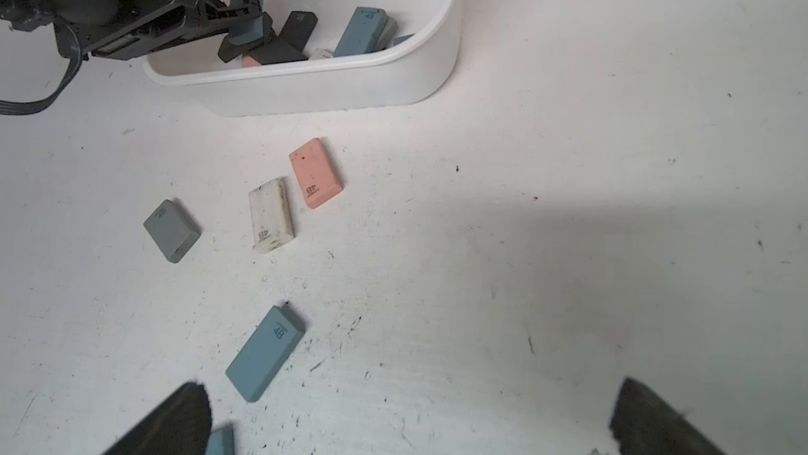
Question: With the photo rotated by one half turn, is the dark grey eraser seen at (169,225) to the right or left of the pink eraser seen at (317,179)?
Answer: right

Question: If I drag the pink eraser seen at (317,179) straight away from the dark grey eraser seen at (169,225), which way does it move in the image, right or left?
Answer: right

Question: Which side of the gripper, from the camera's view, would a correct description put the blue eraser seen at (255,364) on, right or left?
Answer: left

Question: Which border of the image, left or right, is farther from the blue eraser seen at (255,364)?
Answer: right

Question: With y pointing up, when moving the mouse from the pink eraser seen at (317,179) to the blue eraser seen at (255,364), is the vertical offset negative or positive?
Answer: negative

